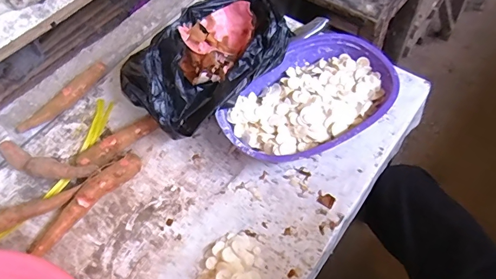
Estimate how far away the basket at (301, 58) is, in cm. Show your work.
Endpoints: (252, 157), (373, 46)
Physical span ≈ 28.2 cm
Span in pixels = √((373 − 252)² + (157 − 46)²) = 164 px
Focal length ≈ 400 px
Distance = focal length × physical span ÷ span in pixels = 400 × 28.2 ÷ 164 = 68.8 cm
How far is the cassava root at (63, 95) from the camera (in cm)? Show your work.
Endpoints: (21, 132), (104, 62)
Physical span ≈ 20.7 cm
Span in pixels = √((104 − 21)² + (132 − 62)²) = 109 px
Distance = focal length × physical span ÷ span in pixels = 400 × 20.7 ÷ 109 = 76.0 cm
